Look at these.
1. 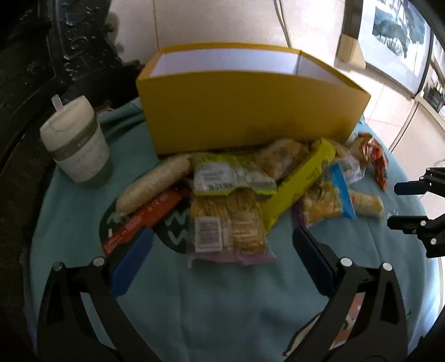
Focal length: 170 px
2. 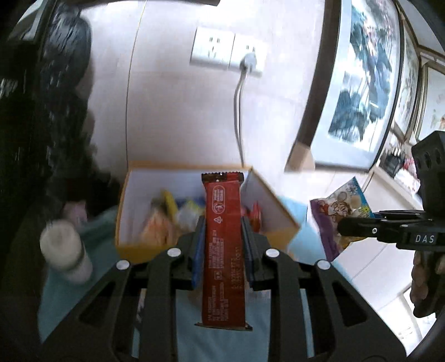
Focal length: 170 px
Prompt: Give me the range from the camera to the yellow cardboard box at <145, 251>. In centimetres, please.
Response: 20.4 cm

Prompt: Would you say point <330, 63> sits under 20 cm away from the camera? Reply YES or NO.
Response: NO

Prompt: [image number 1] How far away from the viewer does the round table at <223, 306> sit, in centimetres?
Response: 12.3 cm

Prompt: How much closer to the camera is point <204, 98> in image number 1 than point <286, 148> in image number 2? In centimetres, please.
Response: 33.7 cm

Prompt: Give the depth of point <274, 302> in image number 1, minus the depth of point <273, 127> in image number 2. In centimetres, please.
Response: -32.2 cm

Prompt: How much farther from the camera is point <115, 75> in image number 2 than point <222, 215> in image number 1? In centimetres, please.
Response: 11.6 cm

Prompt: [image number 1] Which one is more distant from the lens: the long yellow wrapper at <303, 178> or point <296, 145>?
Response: point <296, 145>

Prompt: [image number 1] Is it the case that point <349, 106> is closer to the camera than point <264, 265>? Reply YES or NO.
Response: NO

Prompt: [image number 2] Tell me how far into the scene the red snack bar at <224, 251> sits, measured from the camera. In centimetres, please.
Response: 9.9 cm

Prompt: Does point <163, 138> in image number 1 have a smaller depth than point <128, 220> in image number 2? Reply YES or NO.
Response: YES

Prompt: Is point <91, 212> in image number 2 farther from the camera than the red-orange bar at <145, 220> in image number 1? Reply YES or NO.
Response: YES

